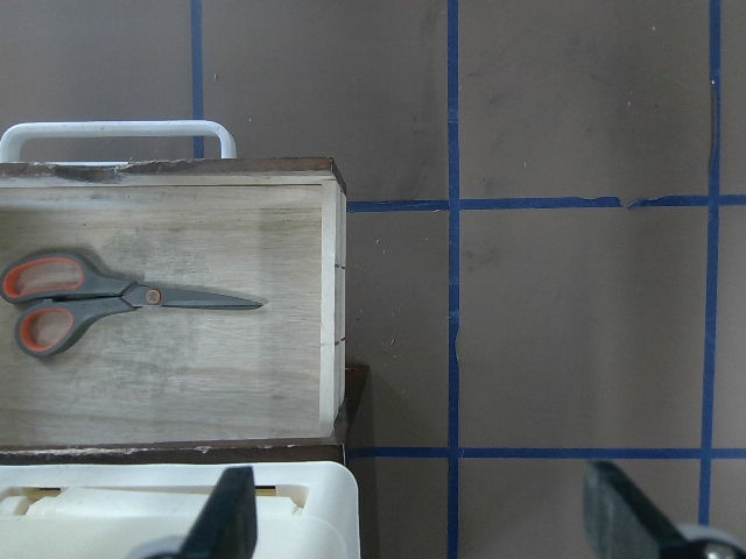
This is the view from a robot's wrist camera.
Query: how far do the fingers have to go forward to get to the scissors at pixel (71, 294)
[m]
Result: Along the gripper's pointing direction, the scissors at pixel (71, 294) lies ahead of the fingertips by 0.243 meters.
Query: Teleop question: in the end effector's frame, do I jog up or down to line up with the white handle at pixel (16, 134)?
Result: To aim directly at the white handle at pixel (16, 134), the end effector must shift, in its own frame, up.
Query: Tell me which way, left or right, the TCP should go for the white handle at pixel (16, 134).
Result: Measured against the claw, the white handle at pixel (16, 134) lies left.
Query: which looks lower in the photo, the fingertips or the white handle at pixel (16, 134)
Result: In the photo, the fingertips appear lower than the white handle at pixel (16, 134).
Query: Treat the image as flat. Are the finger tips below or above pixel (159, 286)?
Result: In the image, the finger tips are below pixel (159, 286).
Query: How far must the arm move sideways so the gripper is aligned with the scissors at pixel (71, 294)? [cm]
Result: In the left-right direction, the scissors at pixel (71, 294) is displaced from the claw by 24.0 centimeters left.
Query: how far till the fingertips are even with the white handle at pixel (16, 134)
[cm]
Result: In the gripper's forward direction, the gap from the tips to the white handle at pixel (16, 134) measures 23.1 centimeters.
